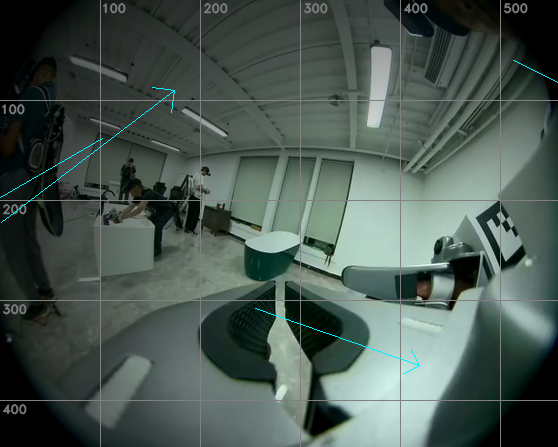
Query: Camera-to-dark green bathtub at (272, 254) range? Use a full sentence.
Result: From the lens, the dark green bathtub at (272, 254) is about 174 cm away.
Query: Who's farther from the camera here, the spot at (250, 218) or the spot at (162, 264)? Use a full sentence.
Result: Of the two, the spot at (250, 218) and the spot at (162, 264), the farther is the spot at (250, 218).
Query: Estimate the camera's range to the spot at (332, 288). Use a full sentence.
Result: Looking through the camera, the spot at (332, 288) is about 205 cm away.
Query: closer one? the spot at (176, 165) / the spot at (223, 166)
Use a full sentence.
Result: Checking the spot at (176, 165) against the spot at (223, 166), the one with less depth is the spot at (223, 166).
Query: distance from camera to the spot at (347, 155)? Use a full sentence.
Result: From the viewpoint of this photo, the spot at (347, 155) is 260 cm away.
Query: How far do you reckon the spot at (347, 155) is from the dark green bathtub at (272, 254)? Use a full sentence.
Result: The Euclidean distance from the spot at (347, 155) to the dark green bathtub at (272, 254) measures 263 cm.
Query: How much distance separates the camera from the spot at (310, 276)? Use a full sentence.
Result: By my estimate, the spot at (310, 276) is 240 cm from the camera.
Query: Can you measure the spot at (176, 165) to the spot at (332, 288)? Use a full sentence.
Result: The straight-line distance between the spot at (176, 165) and the spot at (332, 288) is 766 cm.
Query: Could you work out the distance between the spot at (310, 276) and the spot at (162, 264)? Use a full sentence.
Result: The estimated distance from the spot at (162, 264) to the spot at (310, 276) is 248 cm.
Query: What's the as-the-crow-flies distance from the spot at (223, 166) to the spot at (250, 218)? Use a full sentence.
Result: As the crow flies, the spot at (223, 166) to the spot at (250, 218) is 222 cm.
